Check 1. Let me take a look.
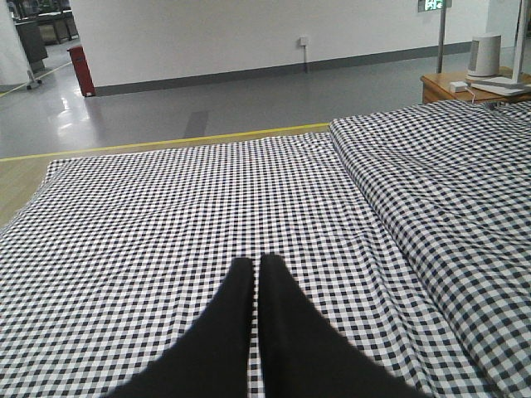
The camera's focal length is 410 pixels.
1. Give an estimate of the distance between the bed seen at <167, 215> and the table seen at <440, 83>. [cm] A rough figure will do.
141
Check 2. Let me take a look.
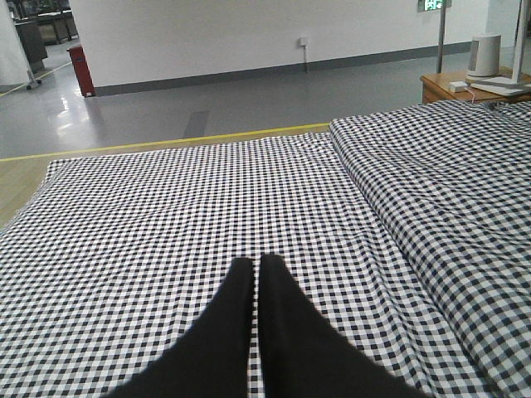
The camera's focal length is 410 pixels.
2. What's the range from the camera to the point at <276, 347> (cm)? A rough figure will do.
8
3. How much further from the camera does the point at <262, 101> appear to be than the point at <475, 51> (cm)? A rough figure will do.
190
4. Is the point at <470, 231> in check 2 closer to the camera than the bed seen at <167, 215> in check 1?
Yep.
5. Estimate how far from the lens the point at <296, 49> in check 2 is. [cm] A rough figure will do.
440
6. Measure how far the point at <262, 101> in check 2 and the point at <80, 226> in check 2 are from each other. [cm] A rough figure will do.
277
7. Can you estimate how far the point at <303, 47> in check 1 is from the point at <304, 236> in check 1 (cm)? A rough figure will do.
383
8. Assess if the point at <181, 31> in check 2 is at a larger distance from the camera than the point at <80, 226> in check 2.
Yep.
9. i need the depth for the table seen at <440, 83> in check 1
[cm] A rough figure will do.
185
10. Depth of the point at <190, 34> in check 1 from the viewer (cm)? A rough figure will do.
431
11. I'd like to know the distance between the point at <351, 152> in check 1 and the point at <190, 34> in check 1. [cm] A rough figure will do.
359
